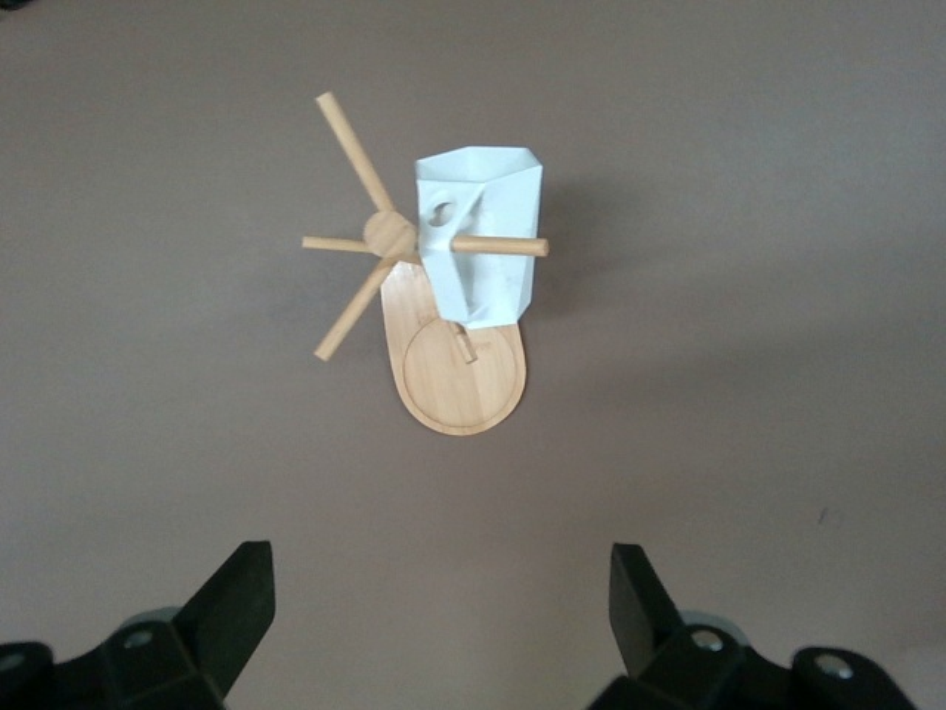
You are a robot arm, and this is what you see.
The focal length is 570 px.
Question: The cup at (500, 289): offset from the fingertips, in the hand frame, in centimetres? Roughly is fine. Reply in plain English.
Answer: Head 2cm right, 9cm up and 21cm forward.

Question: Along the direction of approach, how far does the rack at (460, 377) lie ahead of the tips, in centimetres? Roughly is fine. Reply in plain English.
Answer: Something like 44cm.

